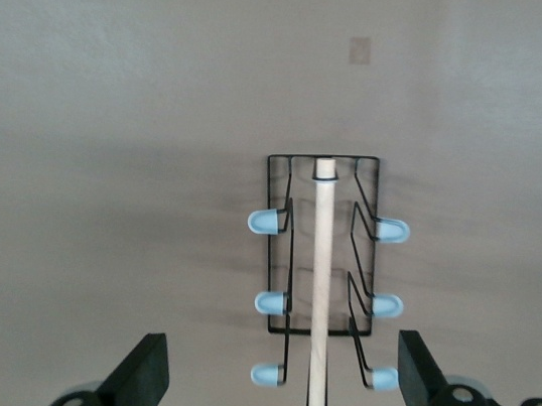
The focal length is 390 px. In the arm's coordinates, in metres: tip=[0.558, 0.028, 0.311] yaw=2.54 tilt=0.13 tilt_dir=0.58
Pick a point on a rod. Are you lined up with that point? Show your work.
Rod: pixel (324, 166)
Going straight down, the gripper lands at: (313, 190)
Gap right in the picture ≈ 0.016 m
Gap up in the picture ≈ 0.054 m
Picture right, in the arm's axes = (cos(yaw), sin(yaw)) = (cos(2.54), sin(2.54)) = (-0.824, 0.566)
Picture up, in the arm's axes = (-sin(yaw), cos(yaw)) = (-0.566, -0.824)
Move = gap right × picture right + gap up × picture up = 0.016 × (-0.824, 0.566) + 0.054 × (-0.566, -0.824) = (-0.044, -0.035) m
Goal = tip + move = (0.558, 0.028) + (-0.044, -0.035) = (0.514, -0.007) m
Distance to move = √((-0.044)² + (-0.035)²) = 0.056 m
Lined up (within 0.02 m)? 0.056 ≥ 0.02, so no
